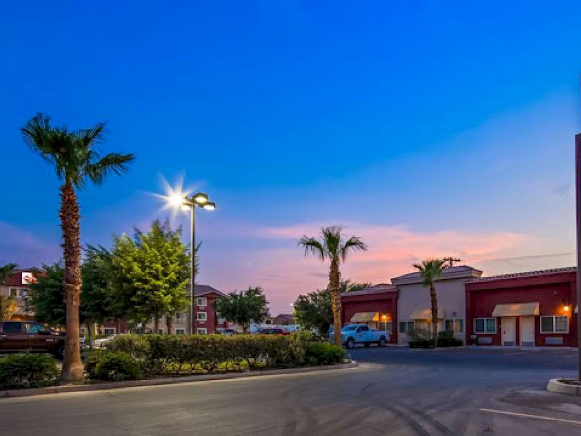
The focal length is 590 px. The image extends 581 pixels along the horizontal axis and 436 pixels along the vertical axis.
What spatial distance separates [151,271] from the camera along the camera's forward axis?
25.0m

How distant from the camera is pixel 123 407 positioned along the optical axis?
1278cm

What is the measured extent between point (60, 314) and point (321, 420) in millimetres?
28225

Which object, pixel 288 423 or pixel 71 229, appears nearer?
pixel 288 423

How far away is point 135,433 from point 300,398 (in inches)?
199

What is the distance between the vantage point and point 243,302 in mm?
63981

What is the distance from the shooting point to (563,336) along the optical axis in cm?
3968

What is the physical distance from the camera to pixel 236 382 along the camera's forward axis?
18.1 metres

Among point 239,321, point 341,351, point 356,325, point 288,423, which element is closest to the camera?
point 288,423

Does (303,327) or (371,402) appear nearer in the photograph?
(371,402)

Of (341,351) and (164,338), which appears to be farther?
(341,351)

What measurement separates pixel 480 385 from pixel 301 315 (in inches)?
2079

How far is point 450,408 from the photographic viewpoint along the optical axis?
1184 centimetres

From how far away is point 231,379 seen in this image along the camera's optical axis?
19.2 metres

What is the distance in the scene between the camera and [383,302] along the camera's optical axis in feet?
187

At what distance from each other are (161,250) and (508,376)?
1468cm

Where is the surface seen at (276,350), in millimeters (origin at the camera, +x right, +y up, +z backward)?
(-493, -4954, -22246)

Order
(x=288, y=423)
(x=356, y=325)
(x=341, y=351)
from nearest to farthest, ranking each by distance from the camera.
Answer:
(x=288, y=423), (x=341, y=351), (x=356, y=325)

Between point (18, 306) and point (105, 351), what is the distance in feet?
183

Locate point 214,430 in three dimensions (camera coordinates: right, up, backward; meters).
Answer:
(-1.24, -3.47, -9.81)

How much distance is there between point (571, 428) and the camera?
9.52 meters

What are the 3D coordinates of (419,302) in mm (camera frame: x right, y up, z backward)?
(11373, -7474, -51844)

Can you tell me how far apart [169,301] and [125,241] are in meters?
3.12
